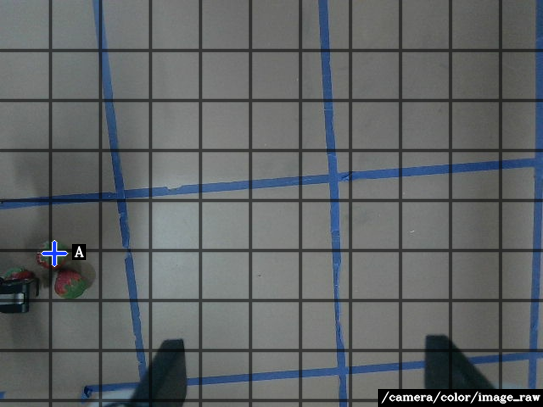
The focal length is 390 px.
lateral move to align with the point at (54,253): 26 centimetres left
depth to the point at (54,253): 44 centimetres
